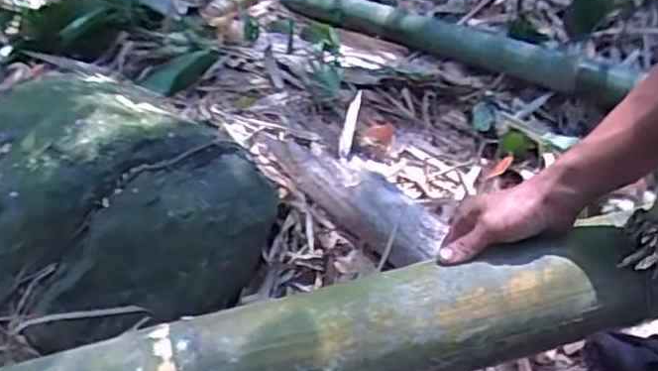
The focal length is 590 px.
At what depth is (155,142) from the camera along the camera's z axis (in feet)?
2.743

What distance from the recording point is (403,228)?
0.934 m

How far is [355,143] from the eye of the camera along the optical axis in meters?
1.107

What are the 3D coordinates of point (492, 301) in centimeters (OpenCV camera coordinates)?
(14.7, 10.4, 55.5)

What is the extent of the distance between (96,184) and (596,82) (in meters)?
0.962

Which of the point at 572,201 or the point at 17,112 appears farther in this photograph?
the point at 17,112

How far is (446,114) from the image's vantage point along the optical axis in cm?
126.1

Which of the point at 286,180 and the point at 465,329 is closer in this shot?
the point at 465,329

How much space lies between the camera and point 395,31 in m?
1.441

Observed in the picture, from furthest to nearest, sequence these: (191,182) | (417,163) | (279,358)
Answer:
(417,163) > (191,182) > (279,358)

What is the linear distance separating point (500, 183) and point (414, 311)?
64.3 centimetres

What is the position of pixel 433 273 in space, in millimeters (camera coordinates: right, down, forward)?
(98, 82, 573)

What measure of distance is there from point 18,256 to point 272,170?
41.4 cm

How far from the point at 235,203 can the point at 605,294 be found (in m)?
0.464

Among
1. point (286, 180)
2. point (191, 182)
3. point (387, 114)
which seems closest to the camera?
point (191, 182)

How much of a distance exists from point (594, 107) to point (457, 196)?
366 mm

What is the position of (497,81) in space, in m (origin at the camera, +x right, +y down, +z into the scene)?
(0.353, -0.218, 1.267)

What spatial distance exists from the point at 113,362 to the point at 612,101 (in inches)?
41.69

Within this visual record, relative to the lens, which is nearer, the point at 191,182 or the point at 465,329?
the point at 465,329

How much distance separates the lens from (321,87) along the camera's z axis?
1.267 m

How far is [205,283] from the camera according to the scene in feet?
2.699

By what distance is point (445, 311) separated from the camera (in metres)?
0.552

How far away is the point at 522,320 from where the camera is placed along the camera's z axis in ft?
1.831
